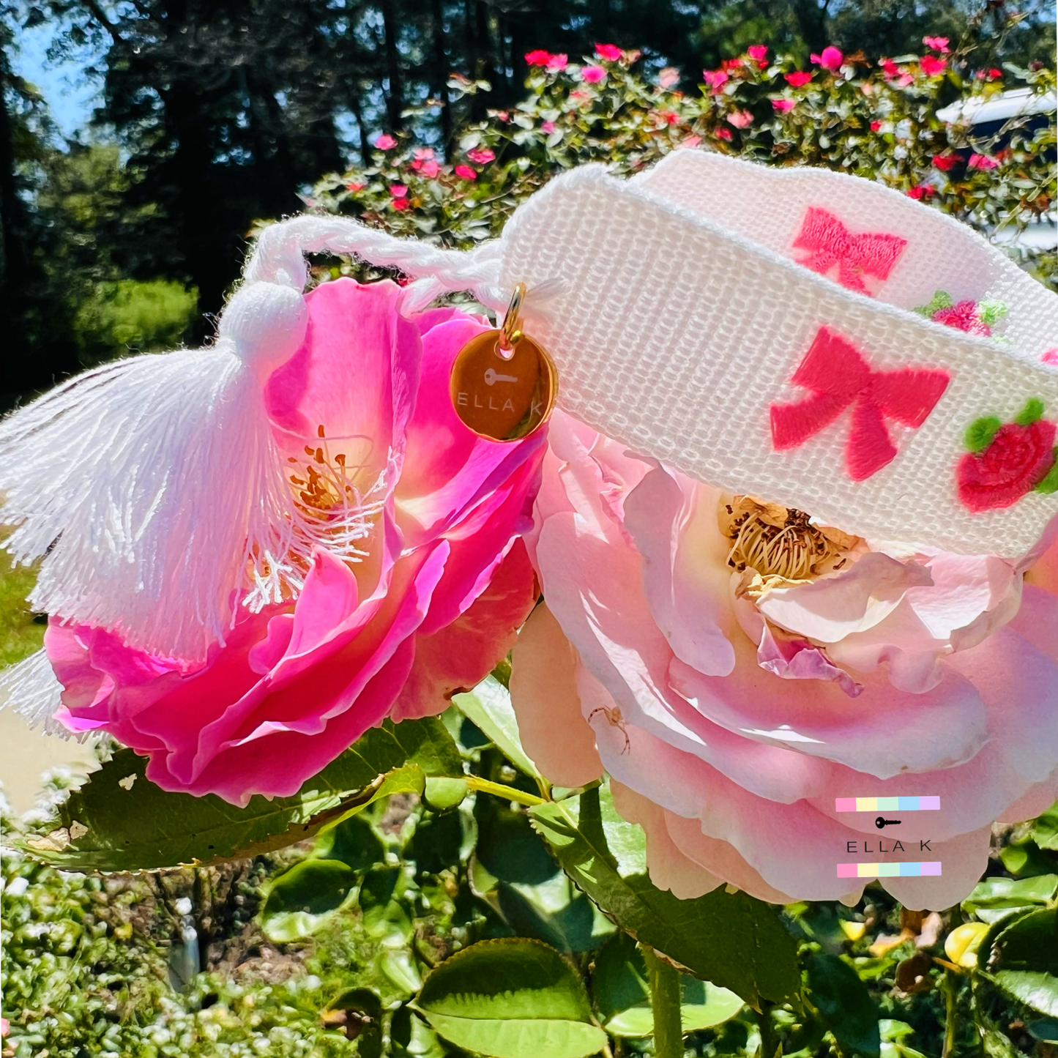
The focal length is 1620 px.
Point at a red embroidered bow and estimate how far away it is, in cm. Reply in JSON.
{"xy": [862, 395], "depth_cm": 15.5}
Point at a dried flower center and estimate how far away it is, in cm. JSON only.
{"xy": [780, 541], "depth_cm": 17.5}
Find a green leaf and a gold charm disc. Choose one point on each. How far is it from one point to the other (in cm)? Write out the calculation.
Green leaf: pixel (228, 829), depth ≈ 18.5 cm
Gold charm disc: pixel (504, 381), depth ≈ 15.6 cm
Gap across the image ≈ 5.8 cm
Depth gap = 18.5 - 15.6 = 2.9 cm
Distance = sqrt(gap across the image^2 + depth gap^2) = sqrt(5.8^2 + 2.9^2) = 6.5 cm
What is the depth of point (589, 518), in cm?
16.2
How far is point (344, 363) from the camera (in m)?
0.173
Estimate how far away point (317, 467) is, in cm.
17.5
